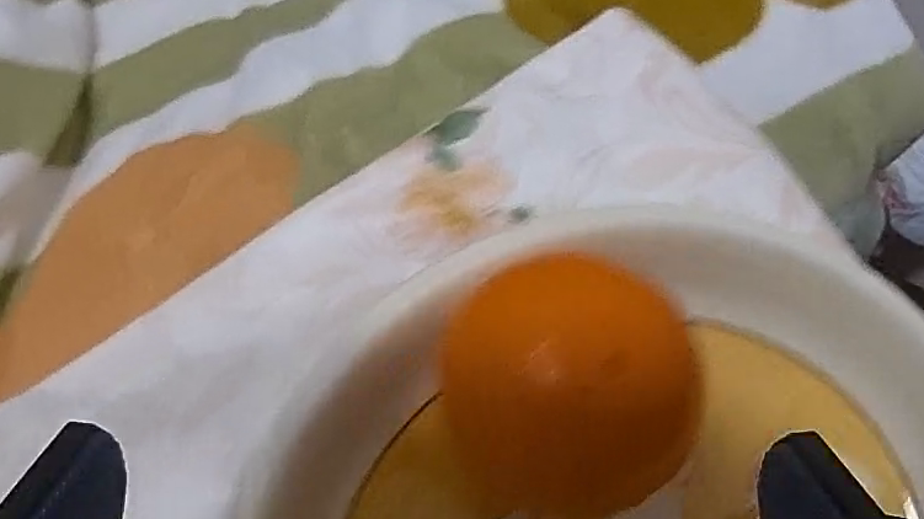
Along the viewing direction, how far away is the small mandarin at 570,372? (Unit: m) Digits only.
0.140

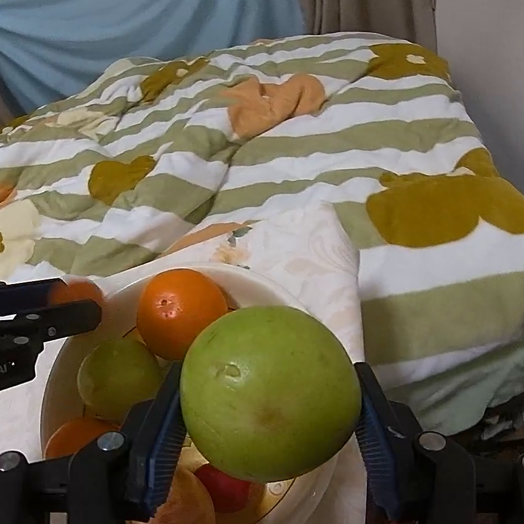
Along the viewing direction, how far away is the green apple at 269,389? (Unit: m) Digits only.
0.082

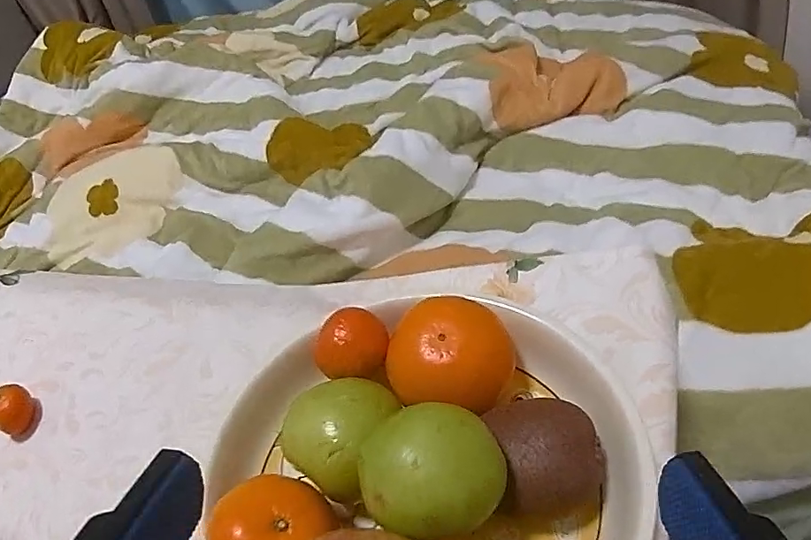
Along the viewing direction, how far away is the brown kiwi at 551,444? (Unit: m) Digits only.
0.204

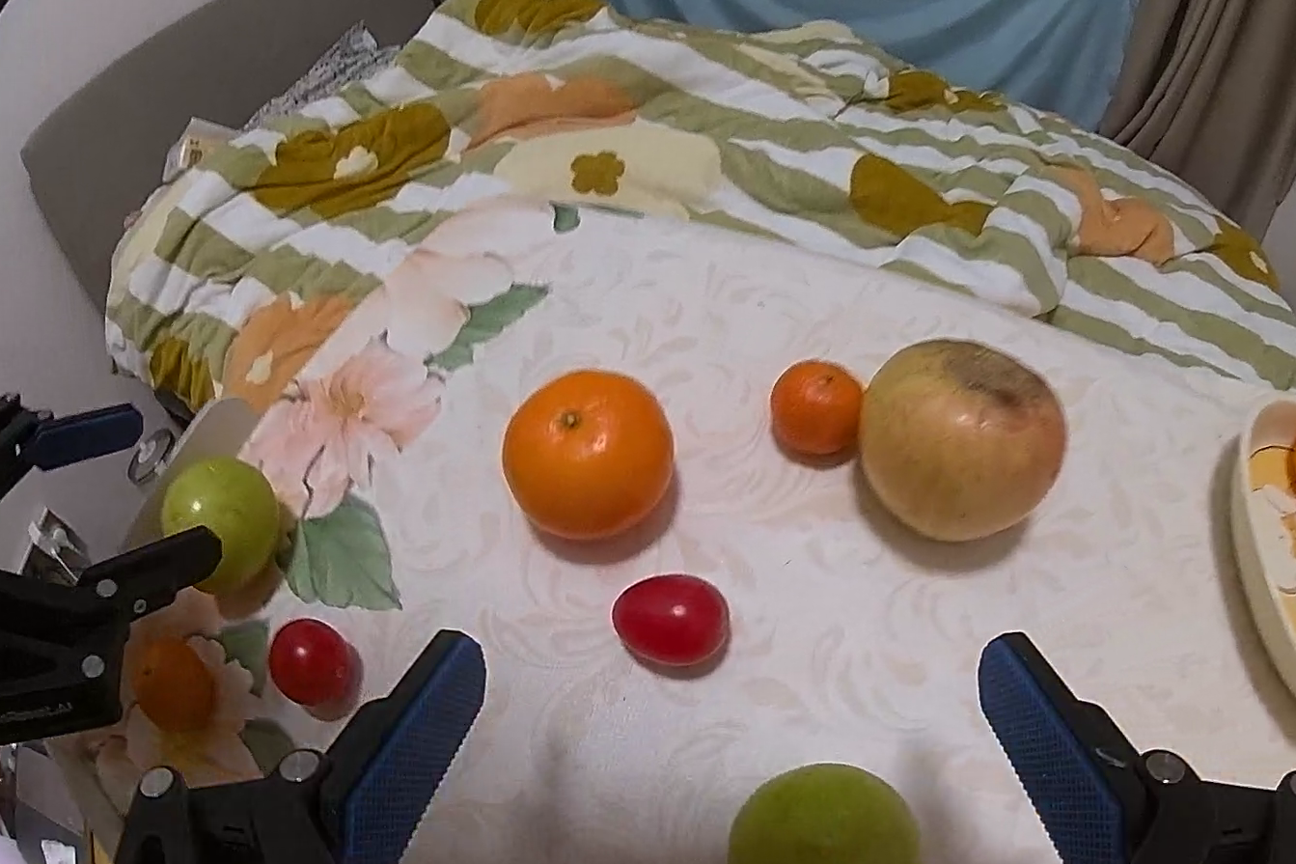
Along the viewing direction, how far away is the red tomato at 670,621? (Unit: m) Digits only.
0.167

